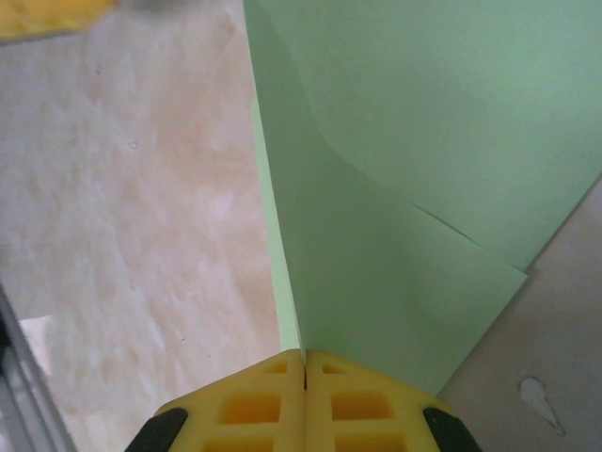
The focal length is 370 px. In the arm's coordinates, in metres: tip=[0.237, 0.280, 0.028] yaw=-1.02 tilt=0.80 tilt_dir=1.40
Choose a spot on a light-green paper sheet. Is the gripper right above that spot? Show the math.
Light-green paper sheet: at (431, 131)
Spot straight below the gripper: (334, 356)
Error right in the picture ≈ 0.029 m
Error up in the picture ≈ 0.060 m
Picture right, in the arm's axes = (cos(yaw), sin(yaw)) = (cos(-1.02), sin(-1.02)) = (0.523, -0.852)
Picture up, in the arm's axes = (-sin(yaw), cos(yaw)) = (0.852, 0.523)
Move = error right × picture right + error up × picture up = 0.029 × (0.523, -0.852) + 0.060 × (0.852, 0.523) = (0.066, 0.007) m
New position = tip + move = (0.237, 0.280) + (0.066, 0.007) = (0.303, 0.287) m
Distance to move = √(0.066² + 0.007²) = 0.066 m
Lined up (within 0.02 m)? 0.066 ≥ 0.02, so no
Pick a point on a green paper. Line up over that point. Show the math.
Green paper: at (398, 294)
Spot straight below the gripper: (334, 356)
Error right in the picture ≈ 0.019 m
Error up in the picture ≈ 0.019 m
Picture right, in the arm's axes = (cos(yaw), sin(yaw)) = (cos(-1.02), sin(-1.02)) = (0.523, -0.852)
Picture up, in the arm's axes = (-sin(yaw), cos(yaw)) = (0.852, 0.523)
Move = error right × picture right + error up × picture up = 0.019 × (0.523, -0.852) + 0.019 × (0.852, 0.523) = (0.026, -0.006) m
New position = tip + move = (0.237, 0.280) + (0.026, -0.006) = (0.263, 0.274) m
Distance to move = √(0.026² + (-0.006)²) = 0.027 m
Lined up before the move (within 0.02 m)? 0.027 ≥ 0.02, so no
